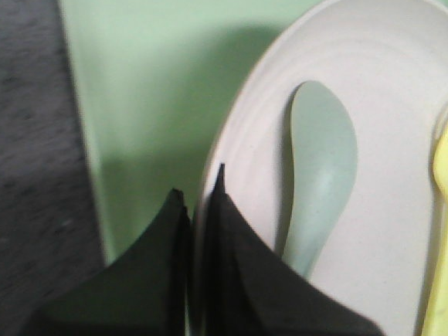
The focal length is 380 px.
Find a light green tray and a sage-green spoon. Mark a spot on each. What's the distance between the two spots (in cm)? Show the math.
Light green tray: pixel (167, 39), depth ≈ 21.5 cm
Sage-green spoon: pixel (323, 134), depth ≈ 17.3 cm
Gap across the image ≈ 9.3 cm
Depth gap = 21.5 - 17.3 = 4.2 cm
Straight-line distance = sqrt(gap across the image^2 + depth gap^2) = sqrt(9.3^2 + 4.2^2) = 10.2 cm
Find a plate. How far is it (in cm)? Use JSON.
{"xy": [373, 42], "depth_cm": 18.7}
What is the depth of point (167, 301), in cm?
6.3
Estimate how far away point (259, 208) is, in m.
0.162
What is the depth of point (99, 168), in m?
0.178
